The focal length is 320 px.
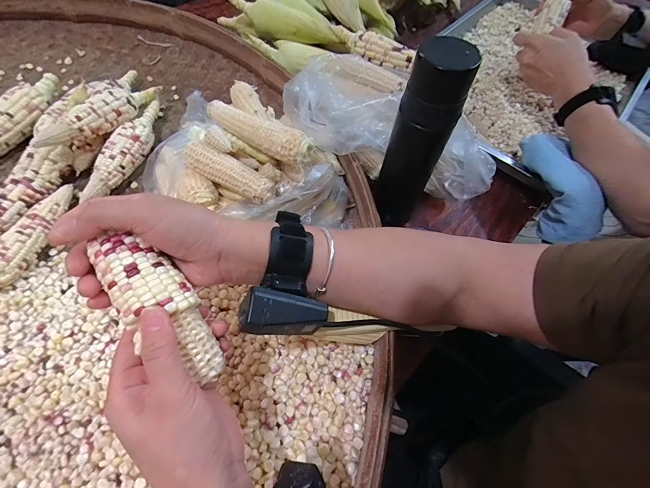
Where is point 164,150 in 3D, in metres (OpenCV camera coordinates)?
(-0.231, -0.135, 0.454)

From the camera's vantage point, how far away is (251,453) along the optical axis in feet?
1.01

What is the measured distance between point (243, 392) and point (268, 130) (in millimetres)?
283

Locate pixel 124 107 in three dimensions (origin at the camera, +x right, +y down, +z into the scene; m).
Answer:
(-0.306, -0.209, 0.484)

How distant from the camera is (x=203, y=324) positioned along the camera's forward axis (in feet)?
0.77

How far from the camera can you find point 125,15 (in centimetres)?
62.0

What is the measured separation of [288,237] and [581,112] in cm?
54.3

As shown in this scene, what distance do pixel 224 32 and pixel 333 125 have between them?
0.32m

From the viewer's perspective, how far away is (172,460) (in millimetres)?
183

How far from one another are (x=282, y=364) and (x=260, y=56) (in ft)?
1.61

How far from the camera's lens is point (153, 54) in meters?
0.63

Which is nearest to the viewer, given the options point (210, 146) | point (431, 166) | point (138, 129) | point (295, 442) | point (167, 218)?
point (167, 218)

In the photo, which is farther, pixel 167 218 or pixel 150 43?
pixel 150 43

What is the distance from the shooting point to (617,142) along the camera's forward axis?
462mm

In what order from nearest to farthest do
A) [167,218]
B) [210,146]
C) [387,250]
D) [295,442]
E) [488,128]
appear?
[167,218] < [387,250] < [295,442] < [210,146] < [488,128]

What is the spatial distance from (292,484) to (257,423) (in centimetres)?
12.9

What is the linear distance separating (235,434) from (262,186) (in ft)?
0.77

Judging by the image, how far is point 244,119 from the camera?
372mm

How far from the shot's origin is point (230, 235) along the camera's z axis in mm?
246

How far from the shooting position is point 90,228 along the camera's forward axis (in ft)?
0.70

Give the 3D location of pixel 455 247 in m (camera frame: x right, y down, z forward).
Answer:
(0.125, 0.003, 0.304)

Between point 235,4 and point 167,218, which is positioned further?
point 235,4

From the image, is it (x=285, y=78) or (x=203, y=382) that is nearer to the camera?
(x=203, y=382)
